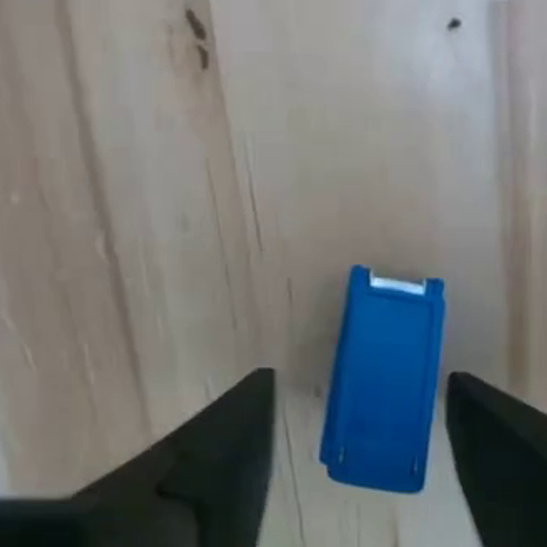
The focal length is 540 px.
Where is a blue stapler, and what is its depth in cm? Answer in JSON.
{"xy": [384, 381], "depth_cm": 9.6}
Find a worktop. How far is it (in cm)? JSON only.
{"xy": [29, 197], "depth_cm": 10.5}
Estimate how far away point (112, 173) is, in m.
0.103
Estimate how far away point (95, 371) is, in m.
0.112
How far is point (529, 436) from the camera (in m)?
0.076
